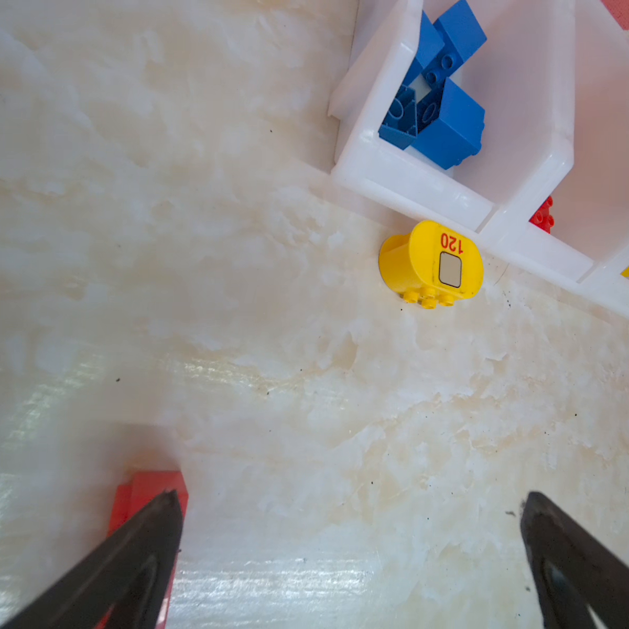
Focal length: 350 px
**In the picture, is moving to the blue lego at pixel (449, 114) from the centre a move away from or towards the right edge? Answer in JSON.**
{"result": "towards"}

**Going to the blue lego at pixel (449, 114) and then back again, does the gripper move leftward first, in the camera's view? Answer in JSON.**
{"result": "no"}

